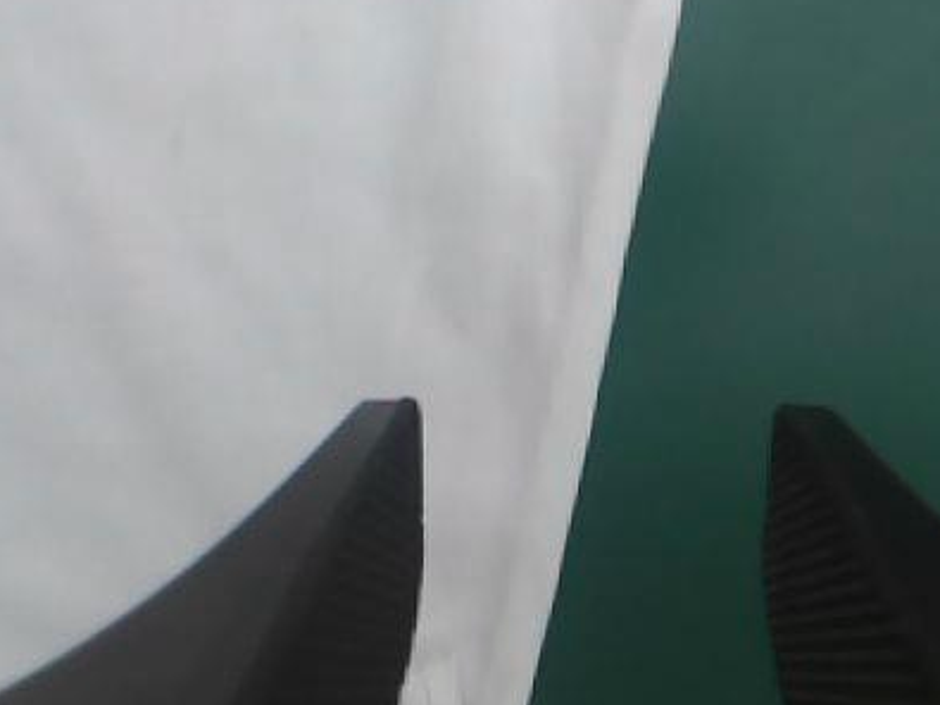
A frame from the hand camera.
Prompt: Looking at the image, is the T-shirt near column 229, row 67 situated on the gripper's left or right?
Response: Left, as far as I can tell.

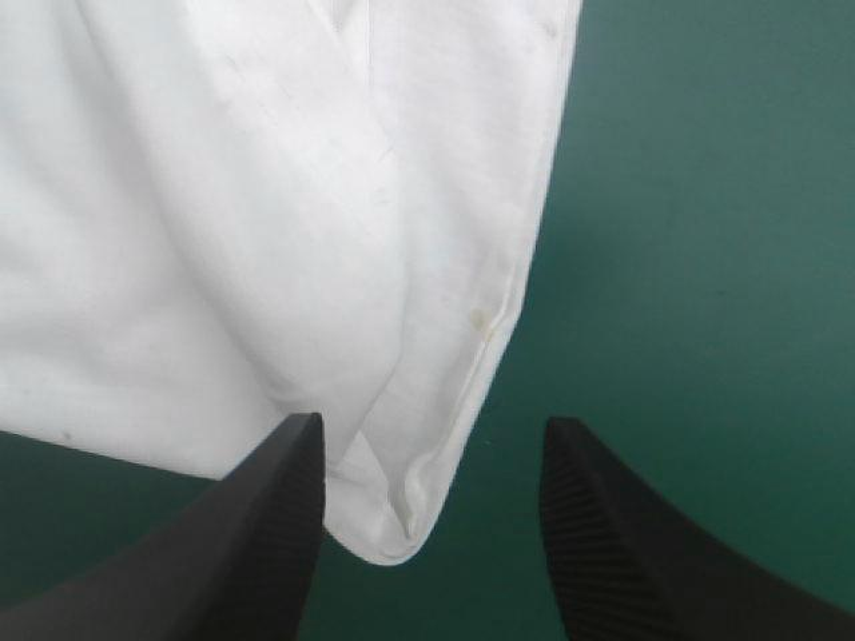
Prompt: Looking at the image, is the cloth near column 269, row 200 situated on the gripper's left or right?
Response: Left, as far as I can tell.

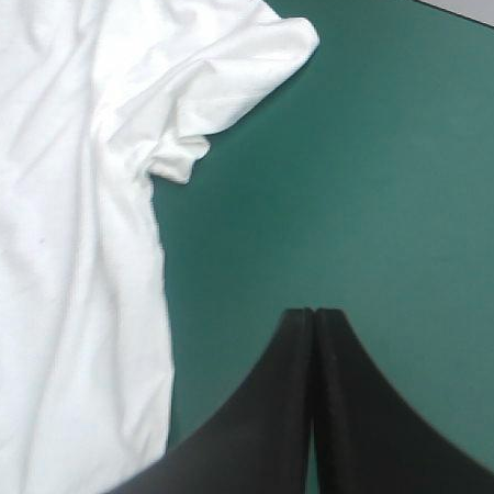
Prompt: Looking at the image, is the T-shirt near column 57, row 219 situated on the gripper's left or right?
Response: Left, as far as I can tell.

